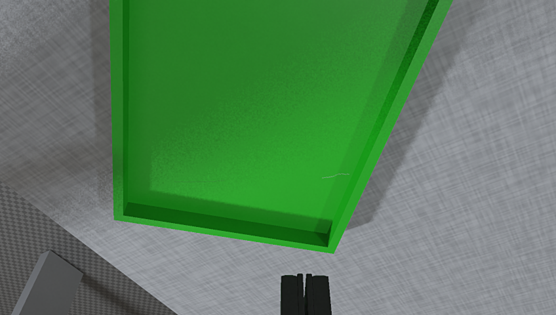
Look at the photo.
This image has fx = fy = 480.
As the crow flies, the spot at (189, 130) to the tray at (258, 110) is 3 centimeters.
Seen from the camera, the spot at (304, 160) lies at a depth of 19 centimeters.
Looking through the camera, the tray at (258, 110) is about 18 centimeters away.
